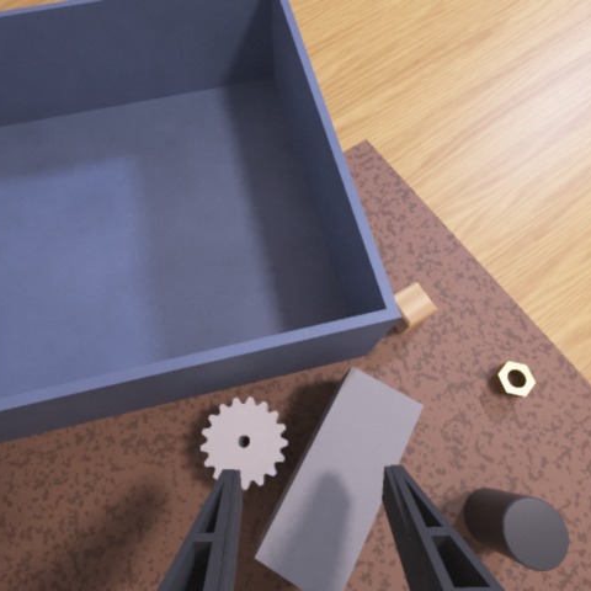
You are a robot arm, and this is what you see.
Q1. how should u move the fingers to reach the block at (337, 484) (side, height, depth)
A1. 13 millimetres right, 19 millimetres down, 19 millimetres forward

Q2. What horizontal-and-vertical displacement aligns the gripper with the cylinder?
A: 83 millimetres right, 32 millimetres down B: 83 millimetres left, 32 millimetres up C: 83 millimetres left, 32 millimetres down D: 83 millimetres right, 32 millimetres up
A2. A

Q3. how far should the hand go to the side and up or down to be in front of the cube at (413, 307)
A: 60 millimetres right, 33 millimetres up B: 60 millimetres left, 33 millimetres up C: 60 millimetres left, 33 millimetres down D: 60 millimetres right, 33 millimetres down
A3. A

Q4. Robot: what's my move to the bin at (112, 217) in my own frame, on all axes?
A: 114 millimetres left, 72 millimetres down, 143 millimetres forward B: 114 millimetres right, 72 millimetres down, 143 millimetres forward C: 114 millimetres right, 72 millimetres up, 143 millimetres forward D: 114 millimetres left, 72 millimetres up, 143 millimetres forward
A4. D

Q5. End effector frame, image vertical: up or down toward point (578, 484)?
A: up B: down
A5. B

Q6. In the approach direction, what's the distance between the fingertips and the gear?
A: 78 millimetres B: 45 millimetres
A6. B

Q7. how far away is the nut from the camera in this shot
A: 653 millimetres B: 1141 millimetres C: 374 millimetres D: 214 millimetres
A7. D

Q8. distance left right from fingers to the nut?
A: 117 millimetres right B: 117 millimetres left
A8. A

